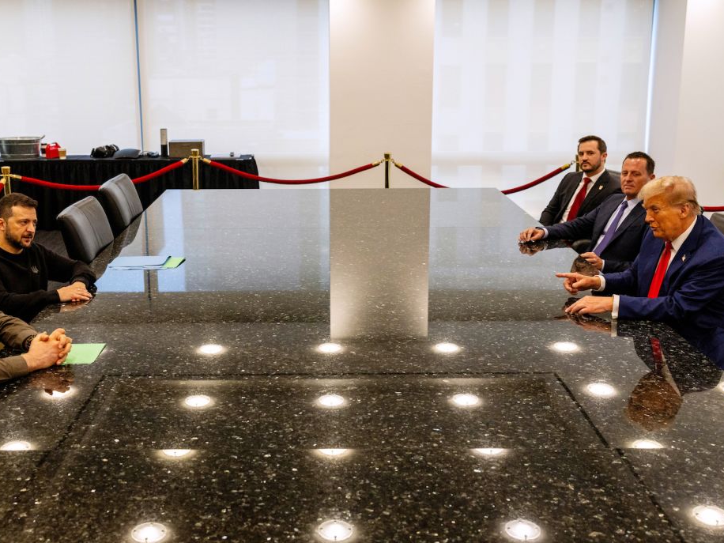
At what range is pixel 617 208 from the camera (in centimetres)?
399

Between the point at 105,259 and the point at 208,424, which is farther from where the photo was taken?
the point at 105,259

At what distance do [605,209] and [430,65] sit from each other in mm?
3724

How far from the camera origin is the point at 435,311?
226 cm

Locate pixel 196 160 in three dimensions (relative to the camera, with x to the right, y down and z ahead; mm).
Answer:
(-1299, -874, 6498)

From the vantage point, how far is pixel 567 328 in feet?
6.99

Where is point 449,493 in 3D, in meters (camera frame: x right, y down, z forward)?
(0.13, 0.33, 1.23)

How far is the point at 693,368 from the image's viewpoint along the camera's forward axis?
1869 mm

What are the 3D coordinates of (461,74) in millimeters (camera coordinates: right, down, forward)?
(983, -1957, 8376)

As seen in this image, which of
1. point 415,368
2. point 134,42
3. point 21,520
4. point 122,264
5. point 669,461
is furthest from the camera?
point 134,42

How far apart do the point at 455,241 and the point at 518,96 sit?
5.39 m

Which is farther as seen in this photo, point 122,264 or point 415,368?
point 122,264

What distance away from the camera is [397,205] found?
457cm

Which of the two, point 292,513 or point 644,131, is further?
point 644,131

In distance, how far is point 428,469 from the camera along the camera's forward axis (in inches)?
51.6

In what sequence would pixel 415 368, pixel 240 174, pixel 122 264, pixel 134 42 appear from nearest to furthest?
pixel 415 368
pixel 122 264
pixel 240 174
pixel 134 42

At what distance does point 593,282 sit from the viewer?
2.65 m

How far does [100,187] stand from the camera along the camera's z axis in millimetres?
4312

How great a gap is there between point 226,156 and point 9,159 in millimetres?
1952

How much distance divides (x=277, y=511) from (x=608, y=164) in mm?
8025

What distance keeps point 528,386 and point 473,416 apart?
21 cm

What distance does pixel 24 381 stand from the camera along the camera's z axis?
5.65 ft

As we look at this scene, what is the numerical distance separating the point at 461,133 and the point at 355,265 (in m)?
5.91
